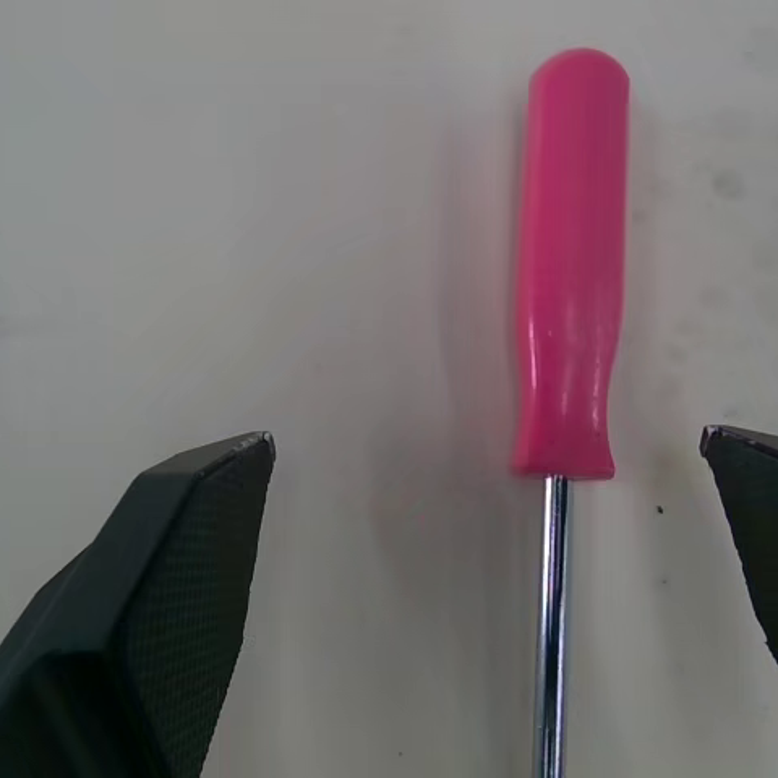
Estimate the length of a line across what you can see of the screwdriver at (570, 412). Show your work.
Physical size ≈ 1.6 cm
Endpoints: (519, 411), (606, 414)
Apparent size = √((606 - 519)² + (414 - 411)²) = 87 px
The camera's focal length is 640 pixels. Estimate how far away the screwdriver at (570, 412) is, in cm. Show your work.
Depth = focal length × physical size / apparent size = 640 × 1.6 / 87 = 11.8 cm
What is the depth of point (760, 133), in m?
0.141
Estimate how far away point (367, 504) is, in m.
0.125
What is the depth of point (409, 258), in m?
0.137
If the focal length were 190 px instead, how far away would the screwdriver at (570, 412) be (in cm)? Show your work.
Depth = focal length × physical size / apparent size = 190 × 1.6 / 87 = 3.5 cm
